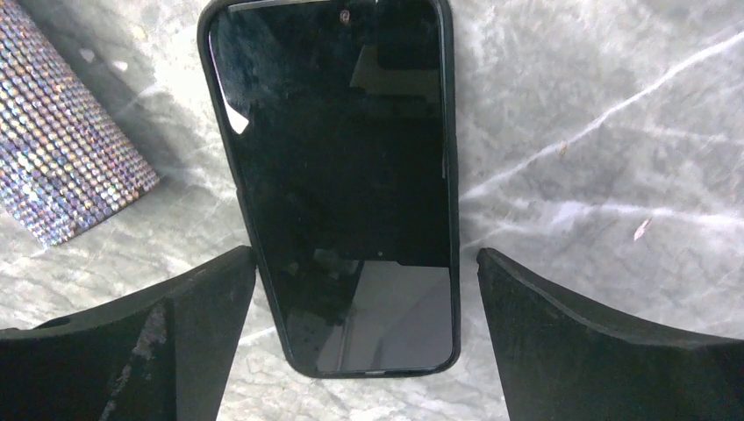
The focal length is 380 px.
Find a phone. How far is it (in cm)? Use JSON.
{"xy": [329, 70], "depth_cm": 11.8}
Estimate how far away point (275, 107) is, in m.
0.122
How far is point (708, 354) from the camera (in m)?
0.044
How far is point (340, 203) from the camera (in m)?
0.135
